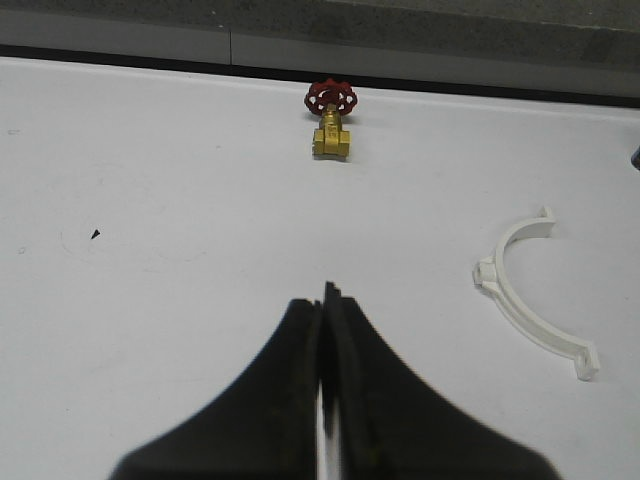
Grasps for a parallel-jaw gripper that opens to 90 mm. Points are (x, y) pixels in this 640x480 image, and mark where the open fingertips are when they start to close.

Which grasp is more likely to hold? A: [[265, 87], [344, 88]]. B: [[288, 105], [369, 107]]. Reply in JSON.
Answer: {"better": "B", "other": "misses"}

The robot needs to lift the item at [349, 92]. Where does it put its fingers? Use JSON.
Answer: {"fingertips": [[300, 117], [371, 106]]}

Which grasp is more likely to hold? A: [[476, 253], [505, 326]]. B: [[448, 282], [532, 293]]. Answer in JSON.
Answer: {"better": "B", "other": "slips"}

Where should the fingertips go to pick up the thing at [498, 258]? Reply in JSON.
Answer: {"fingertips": [[461, 273], [511, 280]]}

